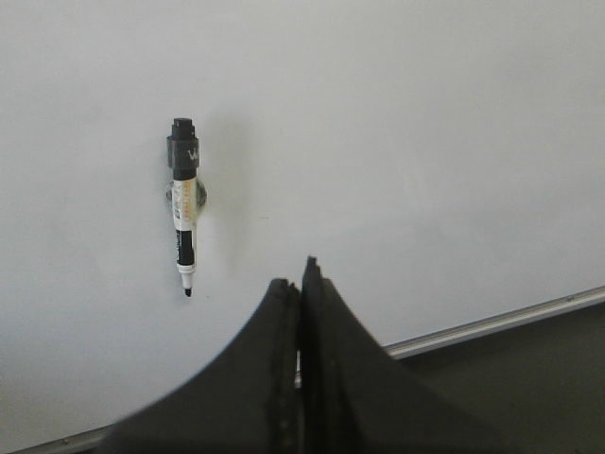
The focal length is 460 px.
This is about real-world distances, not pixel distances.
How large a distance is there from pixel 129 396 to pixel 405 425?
0.42 meters

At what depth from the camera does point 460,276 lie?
1.350 feet

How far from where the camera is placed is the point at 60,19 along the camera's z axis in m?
0.31

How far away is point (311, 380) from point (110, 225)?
0.31m

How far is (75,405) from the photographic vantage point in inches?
16.27

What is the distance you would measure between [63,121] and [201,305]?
178 mm

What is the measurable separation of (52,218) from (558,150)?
402mm

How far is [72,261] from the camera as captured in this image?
367 mm

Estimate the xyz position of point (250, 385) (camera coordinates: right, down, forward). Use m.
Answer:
(-0.008, 0.027, 0.069)

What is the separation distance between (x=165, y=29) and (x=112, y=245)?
0.17 meters

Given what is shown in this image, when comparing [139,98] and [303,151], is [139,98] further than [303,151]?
No

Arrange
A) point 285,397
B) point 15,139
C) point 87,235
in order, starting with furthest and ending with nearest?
point 87,235 → point 15,139 → point 285,397

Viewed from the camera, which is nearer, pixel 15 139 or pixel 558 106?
pixel 15 139

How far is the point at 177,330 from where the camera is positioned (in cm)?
39.9

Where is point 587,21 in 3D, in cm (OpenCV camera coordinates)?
(21.3, -13.8, 34.9)

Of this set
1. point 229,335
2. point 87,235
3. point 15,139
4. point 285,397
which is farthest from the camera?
point 229,335

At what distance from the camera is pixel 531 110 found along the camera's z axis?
368 millimetres

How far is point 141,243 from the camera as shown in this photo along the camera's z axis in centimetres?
36.8

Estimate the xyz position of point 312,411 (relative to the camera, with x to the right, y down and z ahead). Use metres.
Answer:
(0.002, 0.038, 0.087)

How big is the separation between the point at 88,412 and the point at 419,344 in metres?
0.30

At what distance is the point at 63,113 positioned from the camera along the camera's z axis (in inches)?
13.00

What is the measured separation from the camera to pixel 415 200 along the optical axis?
383 millimetres

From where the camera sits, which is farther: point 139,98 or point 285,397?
point 139,98
